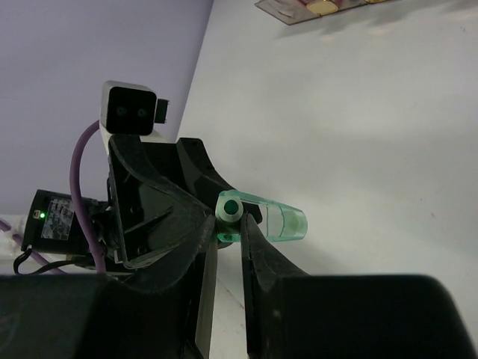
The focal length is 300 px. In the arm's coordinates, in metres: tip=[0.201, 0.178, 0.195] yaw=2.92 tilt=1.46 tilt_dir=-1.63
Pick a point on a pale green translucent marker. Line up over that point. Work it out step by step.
Pale green translucent marker: at (284, 222)
Where the gripper would land: (416, 261)
Offset right in the picture ≈ -0.004 m
Offset up in the picture ≈ 0.008 m
Picture right, in the arm's axes = (cos(yaw), sin(yaw)) = (cos(2.92), sin(2.92)) = (-0.976, 0.220)
Picture up, in the arm's axes = (-sin(yaw), cos(yaw)) = (-0.220, -0.976)
Move = offset right × picture right + offset up × picture up = -0.004 × (-0.976, 0.220) + 0.008 × (-0.220, -0.976) = (0.002, -0.009) m
New position = tip + move = (0.201, 0.178) + (0.002, -0.009) = (0.203, 0.169) m
Length of the move = √(0.002² + (-0.009)²) = 0.009 m
Lined up to begin with (within 0.02 m)? 0.009 < 0.02, so yes
